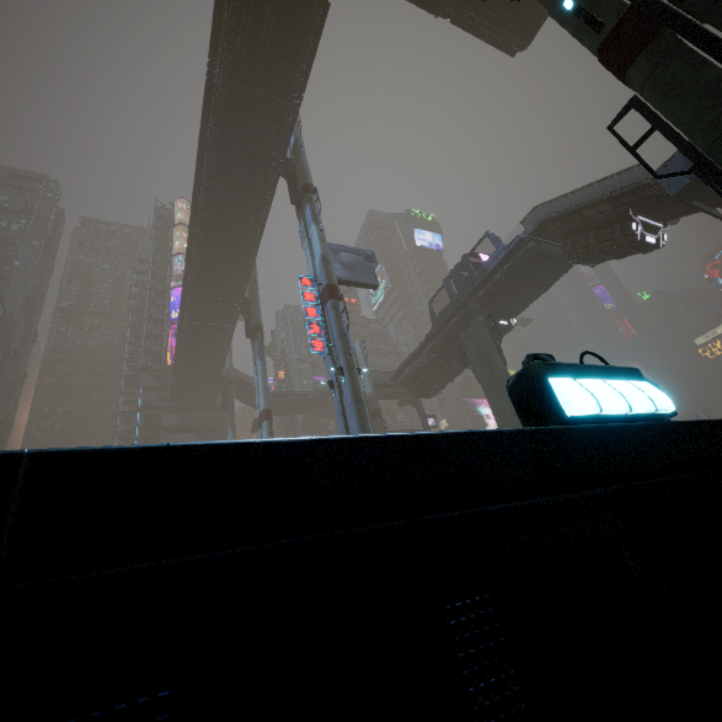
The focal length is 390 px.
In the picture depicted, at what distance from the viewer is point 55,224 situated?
72.2 metres

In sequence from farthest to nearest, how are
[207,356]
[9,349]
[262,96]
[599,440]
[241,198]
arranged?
[9,349] → [207,356] → [241,198] → [262,96] → [599,440]

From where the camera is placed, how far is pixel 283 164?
27603 millimetres

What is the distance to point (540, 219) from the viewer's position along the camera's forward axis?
77.4ft

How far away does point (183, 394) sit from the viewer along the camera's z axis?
5324 cm

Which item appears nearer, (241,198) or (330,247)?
(330,247)

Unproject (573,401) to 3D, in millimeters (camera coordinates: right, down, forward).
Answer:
(1180, 222, 2177)

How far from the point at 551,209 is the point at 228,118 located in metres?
21.2

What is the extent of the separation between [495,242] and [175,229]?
64.6 m

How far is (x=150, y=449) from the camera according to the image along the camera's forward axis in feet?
4.01

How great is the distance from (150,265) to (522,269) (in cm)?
5829

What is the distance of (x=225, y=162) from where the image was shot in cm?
2777

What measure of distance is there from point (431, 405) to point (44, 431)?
230 ft

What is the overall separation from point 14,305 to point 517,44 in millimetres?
67770

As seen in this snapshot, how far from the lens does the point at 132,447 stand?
1205mm

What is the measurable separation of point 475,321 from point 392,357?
5018 cm

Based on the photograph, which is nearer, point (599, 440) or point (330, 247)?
point (599, 440)

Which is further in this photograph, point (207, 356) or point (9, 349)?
point (9, 349)

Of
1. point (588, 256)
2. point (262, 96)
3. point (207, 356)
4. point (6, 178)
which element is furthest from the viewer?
point (6, 178)

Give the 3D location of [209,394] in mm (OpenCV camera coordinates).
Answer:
(-20876, 4553, 54705)

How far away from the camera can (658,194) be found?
60.2 ft

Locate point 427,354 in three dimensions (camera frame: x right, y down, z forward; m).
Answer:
(5.72, -0.55, 33.57)

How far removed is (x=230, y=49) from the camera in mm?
22336
